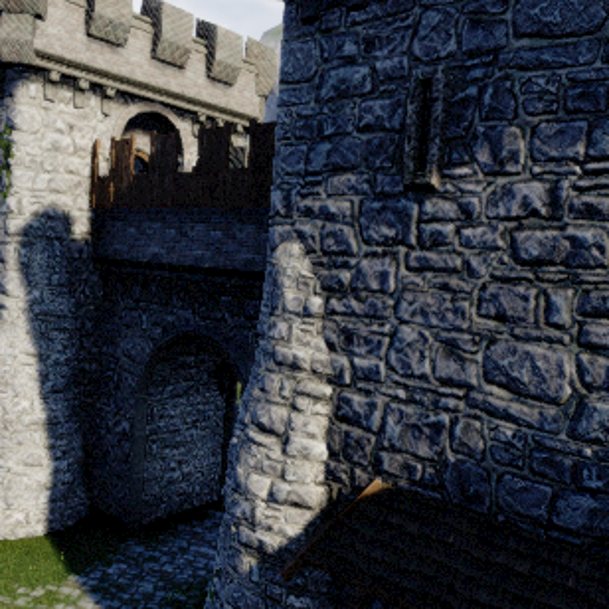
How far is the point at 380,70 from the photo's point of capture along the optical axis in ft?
34.2

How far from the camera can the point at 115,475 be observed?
2051cm

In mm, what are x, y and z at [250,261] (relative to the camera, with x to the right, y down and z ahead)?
(-1428, -1113, 16068)

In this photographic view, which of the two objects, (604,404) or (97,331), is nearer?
(604,404)

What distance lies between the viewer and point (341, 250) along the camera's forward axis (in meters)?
11.0

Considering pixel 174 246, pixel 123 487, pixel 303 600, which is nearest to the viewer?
pixel 303 600

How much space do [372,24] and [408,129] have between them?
2034 mm

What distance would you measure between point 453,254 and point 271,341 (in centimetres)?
373

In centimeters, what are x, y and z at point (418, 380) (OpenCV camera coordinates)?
(175, 117, 1012)

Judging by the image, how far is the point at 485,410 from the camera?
31.1 feet

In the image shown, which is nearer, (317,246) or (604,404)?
(604,404)

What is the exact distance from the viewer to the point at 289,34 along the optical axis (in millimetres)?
11605

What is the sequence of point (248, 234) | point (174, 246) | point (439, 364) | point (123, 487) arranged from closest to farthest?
point (439, 364), point (248, 234), point (174, 246), point (123, 487)

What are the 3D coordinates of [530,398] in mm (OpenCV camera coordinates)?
(3112, 1284, 9070)

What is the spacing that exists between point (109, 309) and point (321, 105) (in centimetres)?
1220

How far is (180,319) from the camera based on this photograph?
60.6 ft

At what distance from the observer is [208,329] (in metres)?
17.6

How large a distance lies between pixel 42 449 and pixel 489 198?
615 inches

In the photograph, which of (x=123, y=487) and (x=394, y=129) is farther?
(x=123, y=487)

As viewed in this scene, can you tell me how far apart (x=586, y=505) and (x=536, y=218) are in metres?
3.87

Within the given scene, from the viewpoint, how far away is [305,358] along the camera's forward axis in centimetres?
1124

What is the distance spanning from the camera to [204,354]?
825 inches

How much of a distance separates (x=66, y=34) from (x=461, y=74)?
13.7 meters
